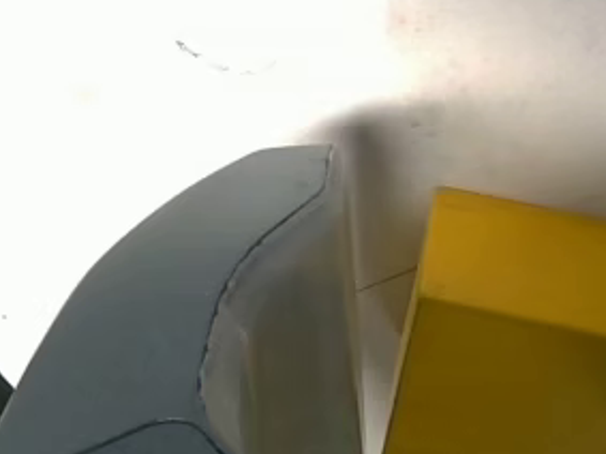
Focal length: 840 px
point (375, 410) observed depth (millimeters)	190
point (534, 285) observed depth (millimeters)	131
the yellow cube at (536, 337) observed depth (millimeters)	123
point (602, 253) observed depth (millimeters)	145
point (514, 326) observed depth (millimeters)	124
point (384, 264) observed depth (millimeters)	172
